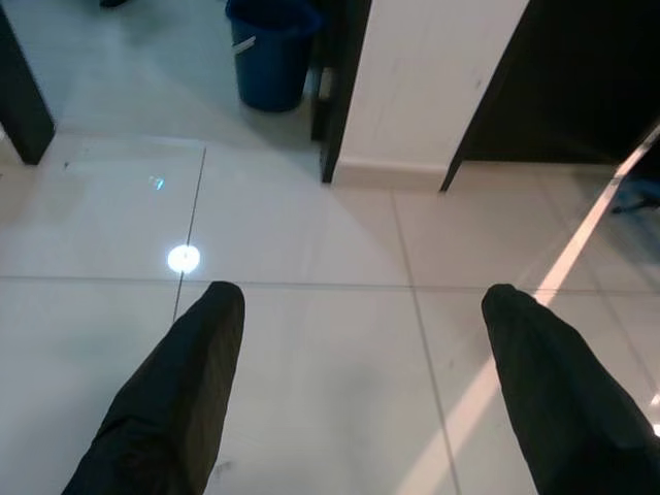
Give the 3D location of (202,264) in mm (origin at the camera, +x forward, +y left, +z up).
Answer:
(908, 282, -39)

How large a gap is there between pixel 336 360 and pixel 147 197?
586 millimetres

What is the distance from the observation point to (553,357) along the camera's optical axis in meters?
0.075

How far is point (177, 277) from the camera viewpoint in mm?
877

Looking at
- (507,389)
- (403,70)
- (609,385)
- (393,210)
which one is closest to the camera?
(609,385)

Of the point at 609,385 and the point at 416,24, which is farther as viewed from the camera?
the point at 416,24

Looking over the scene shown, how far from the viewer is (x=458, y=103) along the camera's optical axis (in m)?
0.988

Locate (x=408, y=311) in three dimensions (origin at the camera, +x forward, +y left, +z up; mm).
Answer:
(937, -174, -147)

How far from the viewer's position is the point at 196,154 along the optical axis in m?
1.109

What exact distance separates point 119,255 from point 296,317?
15.82 inches

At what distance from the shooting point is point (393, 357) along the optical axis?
0.867 m

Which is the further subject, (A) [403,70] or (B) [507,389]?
(A) [403,70]

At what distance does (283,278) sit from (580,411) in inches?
34.26

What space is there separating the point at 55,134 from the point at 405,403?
3.510 ft

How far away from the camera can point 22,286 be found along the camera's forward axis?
815mm

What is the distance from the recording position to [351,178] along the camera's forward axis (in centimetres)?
112.8

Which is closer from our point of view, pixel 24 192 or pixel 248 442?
pixel 248 442

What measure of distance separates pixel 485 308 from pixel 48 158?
3.870ft

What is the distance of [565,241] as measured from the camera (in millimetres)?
1171

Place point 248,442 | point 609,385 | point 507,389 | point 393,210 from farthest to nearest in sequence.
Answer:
point 393,210, point 248,442, point 507,389, point 609,385

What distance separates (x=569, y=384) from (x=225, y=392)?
0.210 ft

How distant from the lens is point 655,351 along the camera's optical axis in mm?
989

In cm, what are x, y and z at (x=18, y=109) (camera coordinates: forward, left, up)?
(91.4, 69.5, 30.4)
